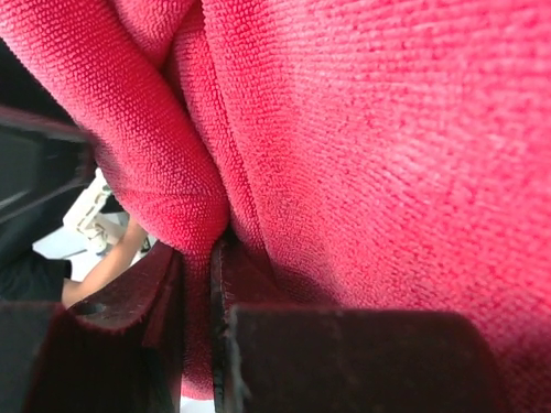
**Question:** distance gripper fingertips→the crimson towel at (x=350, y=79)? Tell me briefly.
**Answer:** My estimate: 0.089 m.

